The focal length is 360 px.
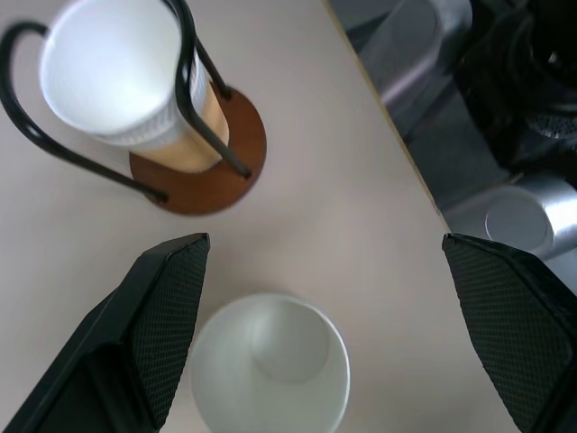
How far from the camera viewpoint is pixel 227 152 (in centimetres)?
20.8

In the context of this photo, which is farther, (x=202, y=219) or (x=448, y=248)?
(x=202, y=219)

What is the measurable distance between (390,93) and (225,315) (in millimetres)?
347

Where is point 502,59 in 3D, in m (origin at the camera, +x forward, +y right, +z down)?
(0.325, 0.198, -0.146)

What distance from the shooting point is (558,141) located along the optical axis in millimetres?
325

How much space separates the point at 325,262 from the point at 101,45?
18.9cm

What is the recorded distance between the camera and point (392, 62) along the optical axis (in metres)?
0.405

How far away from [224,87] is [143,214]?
117 mm

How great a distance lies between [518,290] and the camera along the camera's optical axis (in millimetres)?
71

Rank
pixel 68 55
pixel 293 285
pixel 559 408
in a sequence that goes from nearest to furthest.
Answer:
pixel 559 408, pixel 68 55, pixel 293 285

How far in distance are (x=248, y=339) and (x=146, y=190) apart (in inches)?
5.13

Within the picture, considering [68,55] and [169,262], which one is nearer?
[169,262]

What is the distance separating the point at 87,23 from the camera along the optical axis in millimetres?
172

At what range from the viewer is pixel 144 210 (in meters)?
0.277

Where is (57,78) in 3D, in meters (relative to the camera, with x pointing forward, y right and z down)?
(0.170, -0.112, -0.068)

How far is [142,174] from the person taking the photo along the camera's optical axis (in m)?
0.274

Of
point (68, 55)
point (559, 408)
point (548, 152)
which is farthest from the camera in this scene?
point (548, 152)

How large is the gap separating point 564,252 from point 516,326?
0.399 m

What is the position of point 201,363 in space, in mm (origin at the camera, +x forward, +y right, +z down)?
(171, -42, 71)

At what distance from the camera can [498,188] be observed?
0.371 metres

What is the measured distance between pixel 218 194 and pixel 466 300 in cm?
20.5

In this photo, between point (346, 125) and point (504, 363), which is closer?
point (504, 363)

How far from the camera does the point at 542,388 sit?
0.213 feet
